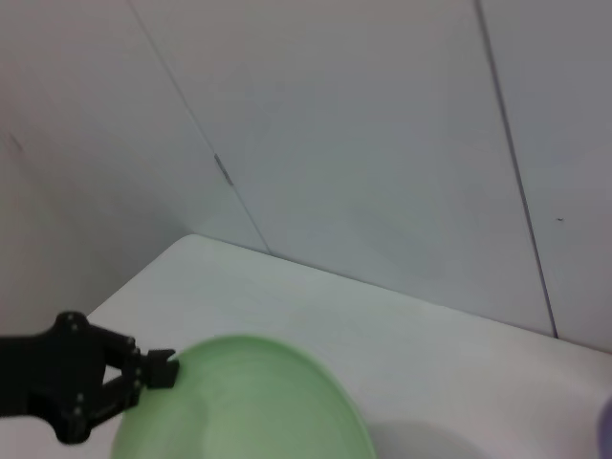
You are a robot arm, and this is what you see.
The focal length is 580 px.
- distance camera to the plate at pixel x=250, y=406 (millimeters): 405
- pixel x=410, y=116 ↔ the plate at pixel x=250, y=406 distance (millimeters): 242
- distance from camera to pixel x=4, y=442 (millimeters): 684
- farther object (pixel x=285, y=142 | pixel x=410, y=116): pixel x=285, y=142
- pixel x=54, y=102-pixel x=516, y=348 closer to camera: pixel x=516, y=348
